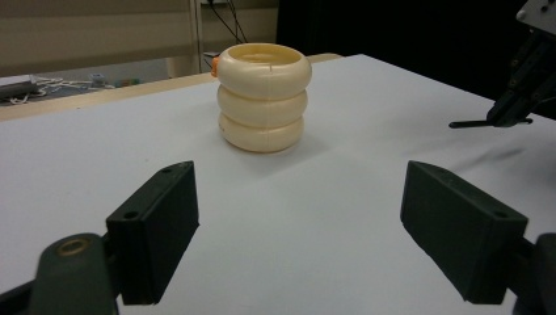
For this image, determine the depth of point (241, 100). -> 29.1 cm
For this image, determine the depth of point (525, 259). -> 6.5 cm
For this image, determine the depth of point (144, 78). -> 185.1 cm
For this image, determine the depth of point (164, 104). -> 40.7 cm
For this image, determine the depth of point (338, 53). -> 138.8 cm
